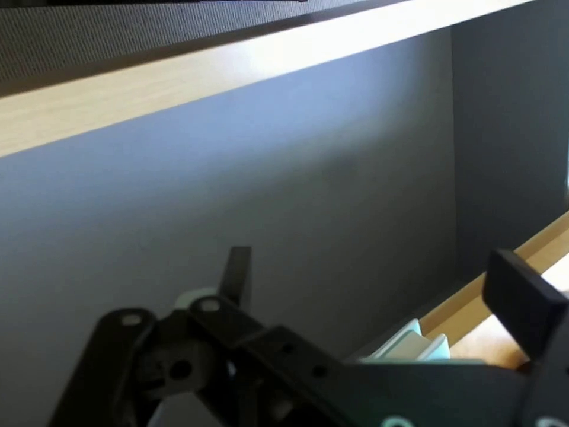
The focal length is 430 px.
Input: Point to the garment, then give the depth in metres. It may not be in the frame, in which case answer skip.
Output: skip
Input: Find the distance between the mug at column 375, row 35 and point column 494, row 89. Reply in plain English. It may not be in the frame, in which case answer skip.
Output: skip
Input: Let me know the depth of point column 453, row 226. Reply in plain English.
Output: Point column 453, row 226 is at a depth of 0.714 m.
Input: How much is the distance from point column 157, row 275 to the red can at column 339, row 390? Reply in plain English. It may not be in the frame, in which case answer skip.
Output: skip
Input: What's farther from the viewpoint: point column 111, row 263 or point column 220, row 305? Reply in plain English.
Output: Of the two, point column 111, row 263 and point column 220, row 305, the farther is point column 111, row 263.
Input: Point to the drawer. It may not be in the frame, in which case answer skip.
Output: column 259, row 196
